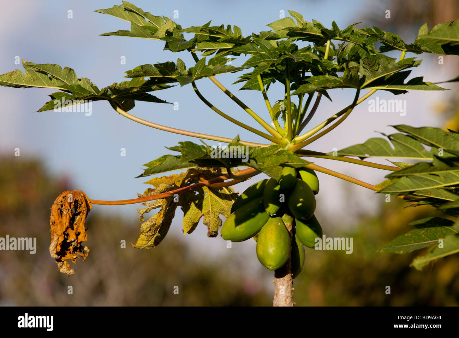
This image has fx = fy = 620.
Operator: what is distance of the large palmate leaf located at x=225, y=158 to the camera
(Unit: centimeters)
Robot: 161.8 cm.
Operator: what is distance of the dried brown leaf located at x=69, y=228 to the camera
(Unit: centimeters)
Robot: 174.8 cm.
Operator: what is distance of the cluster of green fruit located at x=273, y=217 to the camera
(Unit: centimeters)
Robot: 181.4 cm.
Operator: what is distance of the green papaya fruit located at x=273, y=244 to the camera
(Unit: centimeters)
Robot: 170.6 cm.
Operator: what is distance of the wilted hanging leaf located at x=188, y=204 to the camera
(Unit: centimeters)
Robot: 200.7 cm.
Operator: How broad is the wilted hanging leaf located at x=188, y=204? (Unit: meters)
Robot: 0.308 m.
